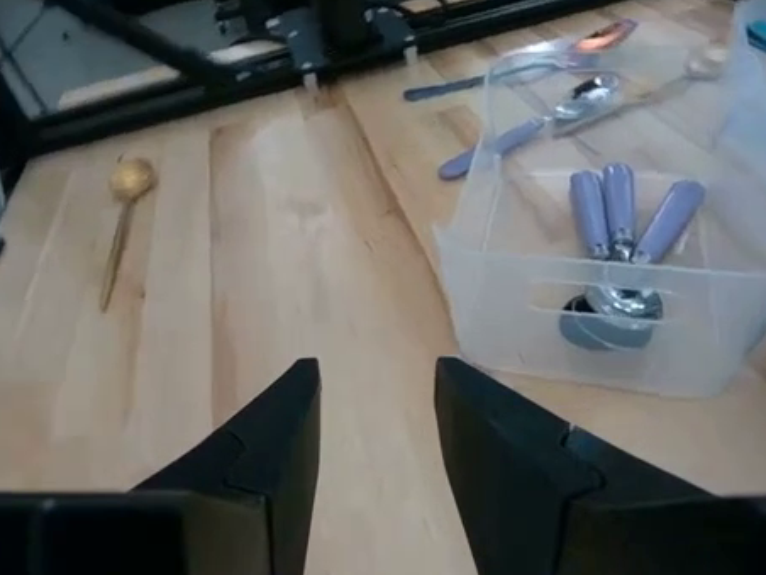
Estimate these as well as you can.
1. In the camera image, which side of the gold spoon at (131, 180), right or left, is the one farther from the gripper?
left
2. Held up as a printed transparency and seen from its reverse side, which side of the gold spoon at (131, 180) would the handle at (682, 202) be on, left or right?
left
